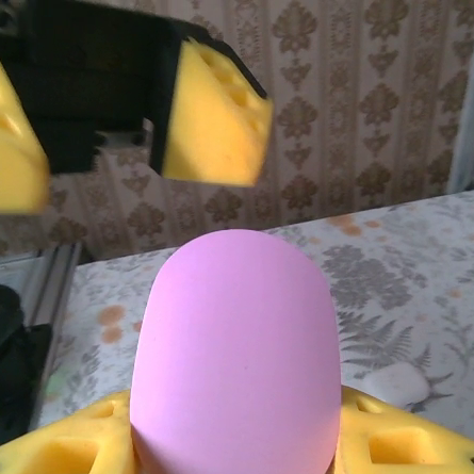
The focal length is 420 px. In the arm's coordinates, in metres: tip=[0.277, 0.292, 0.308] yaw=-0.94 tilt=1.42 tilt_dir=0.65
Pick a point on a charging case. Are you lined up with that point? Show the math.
Charging case: pixel (234, 362)
Where the gripper would land if it went straight down: (232, 413)
Offset right in the image ≈ 0.002 m
Offset up in the image ≈ -0.005 m (measured parallel to the ground, though from here the point appears above the landing spot)
Image right, in the arm's axes = (cos(yaw), sin(yaw)) = (cos(-0.94), sin(-0.94)) = (0.590, -0.808)
Image up, in the arm's axes = (-sin(yaw), cos(yaw)) = (0.808, 0.590)
Move = offset right · image right + offset up · image up = 0.002 · (0.590, -0.808) + (-0.005) · (0.808, 0.590) = (-0.003, -0.005) m
New position = tip + move = (0.277, 0.292) + (-0.003, -0.005) = (0.274, 0.287) m
Distance to move = √((-0.003)² + (-0.005)²) = 0.006 m
Lined up (within 0.02 m)? 0.006 < 0.02, so yes
